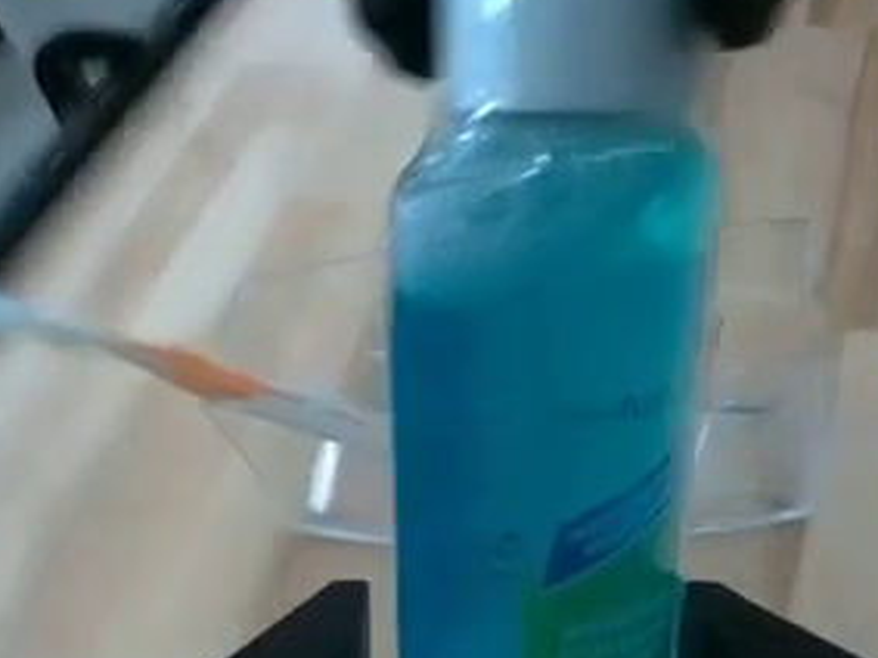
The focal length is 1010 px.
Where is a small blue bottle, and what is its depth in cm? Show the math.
Location: (556, 193)
Opposite edges: (392, 361), (699, 361)
Apparent span = 699 - 392 = 307 px
True span ≈ 2.6 cm
Depth = focal length * true span / apparent span = 1010 * 2.6 / 307 = 8.6 cm
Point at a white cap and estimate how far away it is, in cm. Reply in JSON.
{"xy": [563, 7], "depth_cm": 7.7}
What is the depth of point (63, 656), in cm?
36.6
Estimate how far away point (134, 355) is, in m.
0.29
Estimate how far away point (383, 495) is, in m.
0.37
